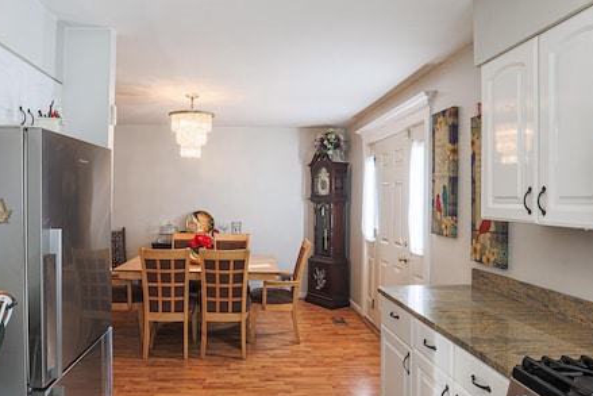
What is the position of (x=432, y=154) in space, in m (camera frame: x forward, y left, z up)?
(3.56, -1.02, 0.32)

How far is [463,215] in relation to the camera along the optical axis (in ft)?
10.0

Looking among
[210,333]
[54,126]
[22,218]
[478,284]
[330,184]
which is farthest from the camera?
[330,184]

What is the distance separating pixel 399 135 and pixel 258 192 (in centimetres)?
249

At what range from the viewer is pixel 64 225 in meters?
1.86

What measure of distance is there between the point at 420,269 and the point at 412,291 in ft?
4.10

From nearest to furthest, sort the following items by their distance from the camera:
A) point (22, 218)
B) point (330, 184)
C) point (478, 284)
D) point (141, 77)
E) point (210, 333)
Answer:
point (22, 218) → point (478, 284) → point (141, 77) → point (210, 333) → point (330, 184)

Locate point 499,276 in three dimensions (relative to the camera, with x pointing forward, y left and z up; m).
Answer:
(2.58, -1.11, -0.43)

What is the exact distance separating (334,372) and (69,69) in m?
2.88

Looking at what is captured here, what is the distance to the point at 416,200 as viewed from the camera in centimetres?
397

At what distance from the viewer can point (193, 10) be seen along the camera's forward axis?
248 centimetres

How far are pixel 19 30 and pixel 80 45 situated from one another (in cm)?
53

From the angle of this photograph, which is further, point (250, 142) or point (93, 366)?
point (250, 142)

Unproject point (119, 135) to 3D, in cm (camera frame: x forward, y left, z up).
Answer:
(612, 239, 84)

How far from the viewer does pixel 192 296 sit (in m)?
4.30

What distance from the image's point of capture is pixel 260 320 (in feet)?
17.0

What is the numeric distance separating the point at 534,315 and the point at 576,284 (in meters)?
0.22

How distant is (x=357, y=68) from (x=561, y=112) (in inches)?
79.8

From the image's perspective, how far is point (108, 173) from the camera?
7.98 feet

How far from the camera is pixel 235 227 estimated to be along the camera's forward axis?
626 centimetres

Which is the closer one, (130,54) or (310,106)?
(130,54)

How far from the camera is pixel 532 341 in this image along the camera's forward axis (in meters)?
1.68

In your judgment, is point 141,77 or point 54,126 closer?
point 54,126
